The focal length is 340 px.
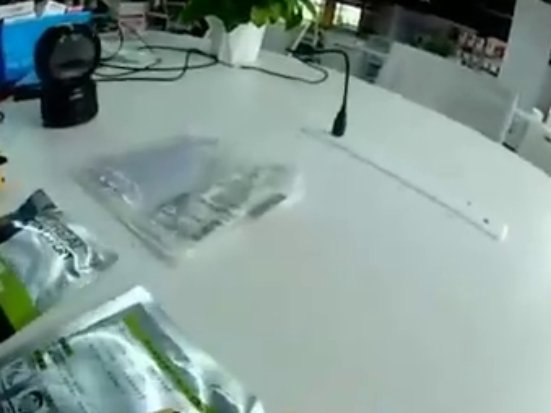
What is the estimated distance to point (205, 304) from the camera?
188mm

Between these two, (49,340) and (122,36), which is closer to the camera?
(49,340)

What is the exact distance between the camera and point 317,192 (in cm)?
32.2

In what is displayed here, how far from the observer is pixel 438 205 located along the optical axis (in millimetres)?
357

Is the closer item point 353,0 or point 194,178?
point 194,178

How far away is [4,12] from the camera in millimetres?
452

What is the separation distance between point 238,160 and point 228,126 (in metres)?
0.133

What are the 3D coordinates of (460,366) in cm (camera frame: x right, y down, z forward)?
(11.9, 9.5, 17.6)

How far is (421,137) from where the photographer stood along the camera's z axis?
0.575 m

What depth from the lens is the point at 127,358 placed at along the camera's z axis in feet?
0.480

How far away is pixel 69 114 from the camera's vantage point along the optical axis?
0.370m

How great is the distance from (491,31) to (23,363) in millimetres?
5680

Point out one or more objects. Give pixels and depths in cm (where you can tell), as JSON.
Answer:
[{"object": "white desk", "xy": [433, 288], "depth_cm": 23.6}, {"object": "clear pack", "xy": [189, 191]}, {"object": "silvery pack", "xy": [78, 402], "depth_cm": 11.8}, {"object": "scanner", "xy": [69, 73], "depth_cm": 35.4}]

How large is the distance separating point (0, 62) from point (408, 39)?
202.50 inches

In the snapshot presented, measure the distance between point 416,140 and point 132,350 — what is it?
54.2cm

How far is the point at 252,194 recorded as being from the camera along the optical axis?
0.897 feet

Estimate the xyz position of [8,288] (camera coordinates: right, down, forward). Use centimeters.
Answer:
(-16.1, 4.5, 15.8)
